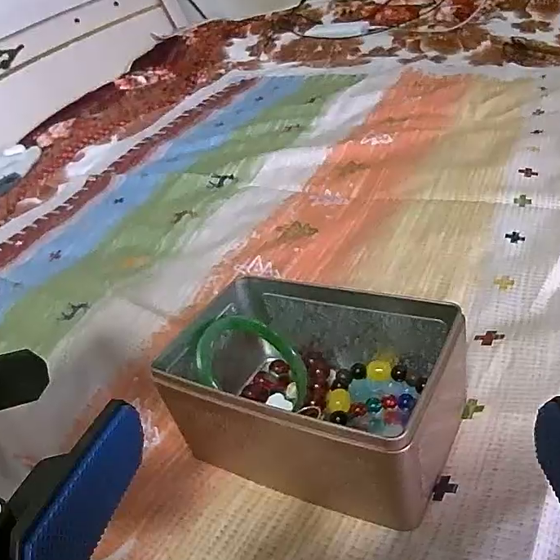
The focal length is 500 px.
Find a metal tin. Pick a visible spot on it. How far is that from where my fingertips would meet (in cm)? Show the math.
Where the fingertips would meet: at (350, 410), depth ≈ 12.9 cm
Metal tin: at (341, 468), depth ≈ 20.5 cm
Forward = object depth − fingertip depth = 20.5 − 12.9 = 7.6 cm
Right of the fingertips ≈ -0.3 cm
Down from the fingertips ≈ 4.8 cm
Straight-line distance = √(forward² + right² + down²) = √(7.6² + (-0.3)² + 4.8²) = 9.0 cm
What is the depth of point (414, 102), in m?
0.682
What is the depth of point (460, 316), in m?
0.238
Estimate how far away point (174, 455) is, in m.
0.277
